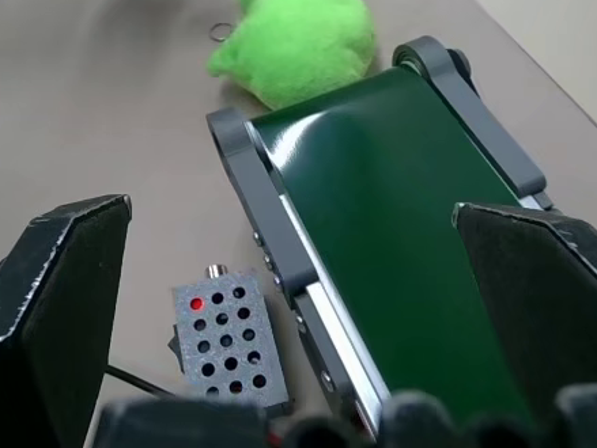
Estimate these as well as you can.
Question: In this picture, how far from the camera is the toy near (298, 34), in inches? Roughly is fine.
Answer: 11 inches

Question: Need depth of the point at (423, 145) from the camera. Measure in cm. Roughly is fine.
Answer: 23 centimetres

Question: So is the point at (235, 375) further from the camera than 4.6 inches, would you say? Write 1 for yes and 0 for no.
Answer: 1

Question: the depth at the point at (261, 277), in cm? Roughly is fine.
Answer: 27 centimetres

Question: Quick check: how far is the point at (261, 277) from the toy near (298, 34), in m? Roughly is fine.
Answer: 0.13 metres

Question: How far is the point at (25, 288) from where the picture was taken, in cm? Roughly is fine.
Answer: 6 centimetres

